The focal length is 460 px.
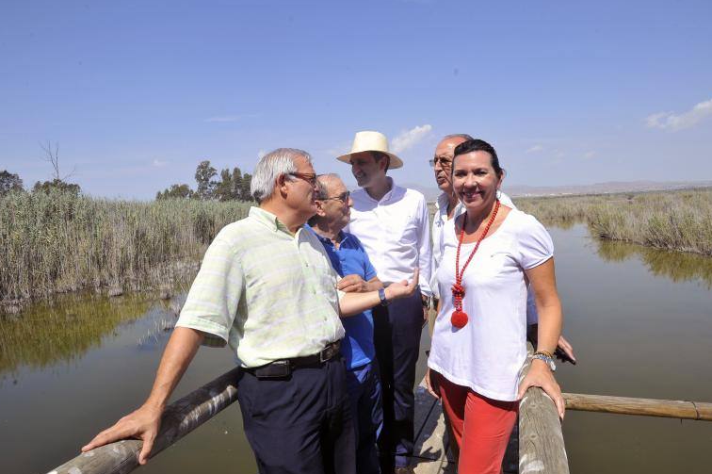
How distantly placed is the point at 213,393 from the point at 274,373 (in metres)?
0.26

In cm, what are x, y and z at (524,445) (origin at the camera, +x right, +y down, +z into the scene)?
(49, 61, 135)

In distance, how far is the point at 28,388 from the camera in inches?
239

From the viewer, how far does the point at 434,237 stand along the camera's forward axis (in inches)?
121

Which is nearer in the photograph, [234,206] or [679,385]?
[679,385]

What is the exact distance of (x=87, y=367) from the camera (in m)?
6.71

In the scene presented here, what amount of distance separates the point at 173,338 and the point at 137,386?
5.27 meters

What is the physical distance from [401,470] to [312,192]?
6.59ft

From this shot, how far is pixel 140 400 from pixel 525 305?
530 cm

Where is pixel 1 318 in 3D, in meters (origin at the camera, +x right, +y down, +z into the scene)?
(-6.46, 1.47, 8.52)

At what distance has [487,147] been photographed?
6.59ft

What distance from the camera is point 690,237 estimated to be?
1446cm

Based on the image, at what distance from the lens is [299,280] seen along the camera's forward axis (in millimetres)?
1796

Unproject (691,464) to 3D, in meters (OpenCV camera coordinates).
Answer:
(3.11, 2.10, 4.27)

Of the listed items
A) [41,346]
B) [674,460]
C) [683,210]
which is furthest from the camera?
[683,210]

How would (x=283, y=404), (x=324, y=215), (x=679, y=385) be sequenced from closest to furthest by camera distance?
(x=283, y=404) < (x=324, y=215) < (x=679, y=385)

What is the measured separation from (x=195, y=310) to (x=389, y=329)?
1554mm

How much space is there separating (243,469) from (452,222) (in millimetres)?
3401

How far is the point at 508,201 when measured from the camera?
2.44 metres

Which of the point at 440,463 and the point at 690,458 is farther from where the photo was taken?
the point at 690,458

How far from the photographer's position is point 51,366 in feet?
22.3

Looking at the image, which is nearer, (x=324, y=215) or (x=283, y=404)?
(x=283, y=404)

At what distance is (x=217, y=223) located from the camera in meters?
19.9
